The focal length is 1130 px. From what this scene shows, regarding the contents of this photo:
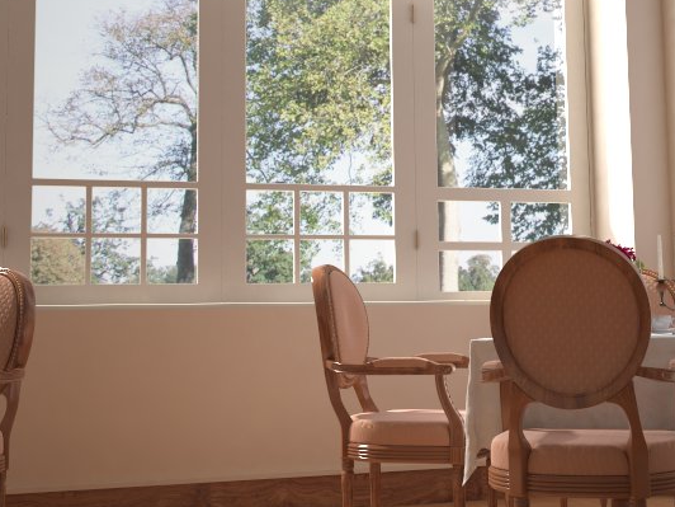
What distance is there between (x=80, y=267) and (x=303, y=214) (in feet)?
3.02

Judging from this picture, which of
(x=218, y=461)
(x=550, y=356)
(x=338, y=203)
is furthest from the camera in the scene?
(x=338, y=203)

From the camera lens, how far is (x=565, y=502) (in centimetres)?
397

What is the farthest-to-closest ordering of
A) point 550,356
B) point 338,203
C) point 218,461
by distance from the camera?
point 338,203 → point 218,461 → point 550,356

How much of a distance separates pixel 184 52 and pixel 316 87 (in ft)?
1.86

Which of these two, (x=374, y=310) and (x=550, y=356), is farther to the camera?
(x=374, y=310)

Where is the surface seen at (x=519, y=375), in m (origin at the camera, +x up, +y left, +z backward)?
(-0.29, -0.44, -2.70)

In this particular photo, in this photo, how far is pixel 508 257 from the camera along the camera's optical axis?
4.92 m

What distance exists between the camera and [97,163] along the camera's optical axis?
14.9 feet

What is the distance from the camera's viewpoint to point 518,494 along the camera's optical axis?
2.74 metres

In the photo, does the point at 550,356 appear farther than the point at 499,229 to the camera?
No

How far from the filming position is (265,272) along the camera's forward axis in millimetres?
4670

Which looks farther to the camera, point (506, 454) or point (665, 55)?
point (665, 55)

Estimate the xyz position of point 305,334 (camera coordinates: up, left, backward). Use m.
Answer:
(-0.32, 0.13, -4.53)

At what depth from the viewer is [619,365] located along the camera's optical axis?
2.63 m

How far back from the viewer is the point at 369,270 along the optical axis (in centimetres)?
478

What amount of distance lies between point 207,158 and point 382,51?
90cm

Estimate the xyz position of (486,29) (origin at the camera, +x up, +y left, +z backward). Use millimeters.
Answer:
(1003, -669, -4981)

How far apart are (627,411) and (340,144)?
2413 millimetres

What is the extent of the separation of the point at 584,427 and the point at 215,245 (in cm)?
197

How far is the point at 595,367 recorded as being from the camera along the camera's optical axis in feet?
8.68

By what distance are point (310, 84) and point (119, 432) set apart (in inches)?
63.4

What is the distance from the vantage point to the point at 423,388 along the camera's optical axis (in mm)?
4634
